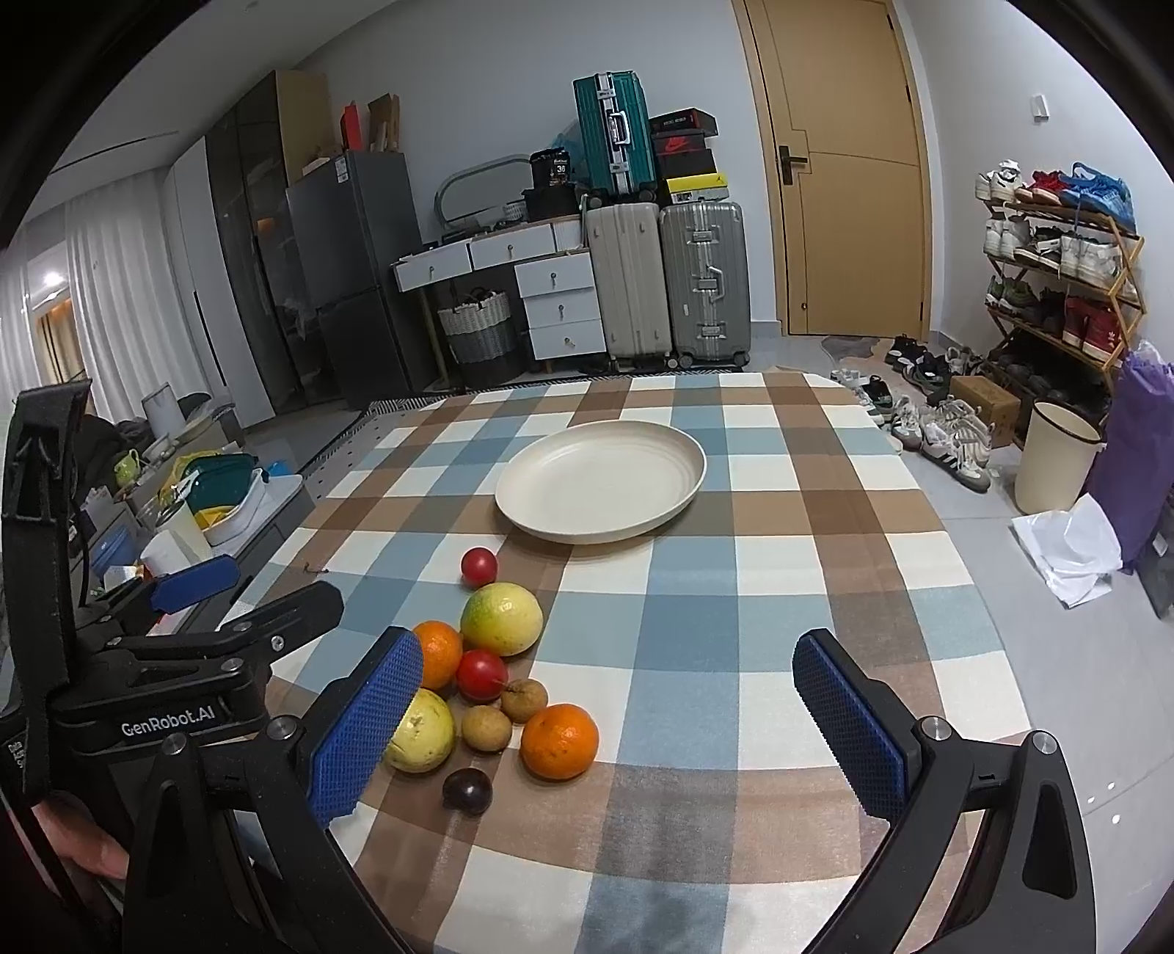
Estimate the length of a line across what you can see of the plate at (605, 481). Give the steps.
Physical size: about 19.3 cm
Edges: (498, 482), (701, 482)
Size in pixels = 701 - 498 = 203 px
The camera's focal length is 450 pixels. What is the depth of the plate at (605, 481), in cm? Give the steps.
Depth = focal length * physical size / size in pixels = 450 * 19.3 / 203 = 42.8 cm
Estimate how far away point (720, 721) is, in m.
0.228
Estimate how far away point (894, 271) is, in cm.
182.7
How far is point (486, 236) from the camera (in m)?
1.684
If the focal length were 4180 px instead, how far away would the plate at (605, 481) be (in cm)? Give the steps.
Depth = focal length * physical size / size in pixels = 4180 * 19.3 / 203 = 397.4 cm
